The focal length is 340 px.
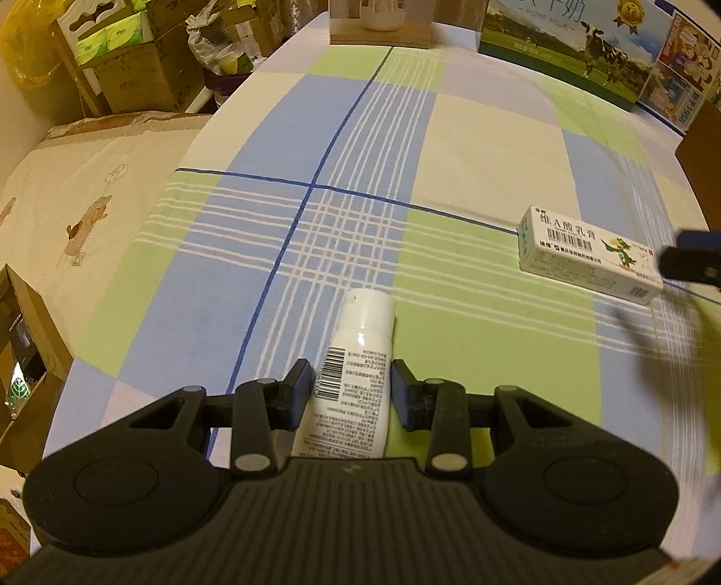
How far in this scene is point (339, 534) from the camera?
0.043 metres

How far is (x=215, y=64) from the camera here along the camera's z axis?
0.731 metres

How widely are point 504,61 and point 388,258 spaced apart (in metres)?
0.394

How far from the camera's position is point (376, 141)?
0.261 meters

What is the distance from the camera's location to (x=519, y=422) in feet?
0.237

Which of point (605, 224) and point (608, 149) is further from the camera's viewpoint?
point (608, 149)

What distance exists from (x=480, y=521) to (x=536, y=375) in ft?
0.506

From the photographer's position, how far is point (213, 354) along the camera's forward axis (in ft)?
0.578

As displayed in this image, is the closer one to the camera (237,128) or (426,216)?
(426,216)

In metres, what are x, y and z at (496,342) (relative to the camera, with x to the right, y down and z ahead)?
(0.084, 0.033, 0.181)

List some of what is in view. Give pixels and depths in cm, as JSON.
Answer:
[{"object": "small white carton", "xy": [590, 254], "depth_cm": 18.3}, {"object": "white tube", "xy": [349, 374], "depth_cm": 14.2}]

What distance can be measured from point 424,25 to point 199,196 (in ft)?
1.160

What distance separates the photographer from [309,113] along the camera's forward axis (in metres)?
0.281

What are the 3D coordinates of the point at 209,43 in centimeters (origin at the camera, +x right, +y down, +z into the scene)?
(-39.4, -67.0, 68.5)

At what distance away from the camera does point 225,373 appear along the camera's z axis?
0.171 m

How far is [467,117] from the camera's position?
28.4 cm

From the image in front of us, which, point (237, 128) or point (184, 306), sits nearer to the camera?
point (184, 306)

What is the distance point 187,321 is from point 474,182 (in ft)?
0.744
